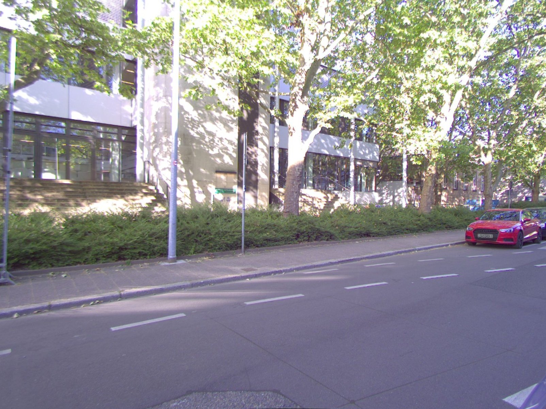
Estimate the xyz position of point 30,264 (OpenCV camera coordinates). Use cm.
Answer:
(-467, 113, 680)

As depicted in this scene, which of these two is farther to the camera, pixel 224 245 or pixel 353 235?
pixel 353 235

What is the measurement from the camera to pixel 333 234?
11.9 metres

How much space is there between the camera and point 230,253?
9228 millimetres

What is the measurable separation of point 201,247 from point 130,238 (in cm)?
171

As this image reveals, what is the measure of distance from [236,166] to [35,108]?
1015 centimetres

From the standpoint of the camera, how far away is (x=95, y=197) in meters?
14.1

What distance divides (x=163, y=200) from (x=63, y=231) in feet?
24.6

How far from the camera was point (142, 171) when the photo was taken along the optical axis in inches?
655

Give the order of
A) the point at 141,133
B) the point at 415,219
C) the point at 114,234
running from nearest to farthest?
the point at 114,234 → the point at 415,219 → the point at 141,133

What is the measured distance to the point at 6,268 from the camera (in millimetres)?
6180

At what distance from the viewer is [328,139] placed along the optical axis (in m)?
29.7

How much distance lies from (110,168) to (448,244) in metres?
18.3

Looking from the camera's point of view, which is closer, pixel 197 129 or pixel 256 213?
pixel 256 213

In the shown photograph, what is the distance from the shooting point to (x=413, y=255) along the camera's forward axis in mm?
10125

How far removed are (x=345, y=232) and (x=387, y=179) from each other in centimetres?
3402

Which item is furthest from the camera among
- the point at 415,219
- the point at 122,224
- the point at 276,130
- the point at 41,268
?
the point at 276,130

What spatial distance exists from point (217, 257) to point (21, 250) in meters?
3.94

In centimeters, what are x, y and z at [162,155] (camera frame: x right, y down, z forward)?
(-537, -232, 1679)

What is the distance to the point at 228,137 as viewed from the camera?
18.3 m

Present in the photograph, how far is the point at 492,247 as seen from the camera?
37.9ft

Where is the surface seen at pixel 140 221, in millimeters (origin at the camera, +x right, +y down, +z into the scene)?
(-3305, 394, 8666)

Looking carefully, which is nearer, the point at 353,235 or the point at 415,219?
the point at 353,235
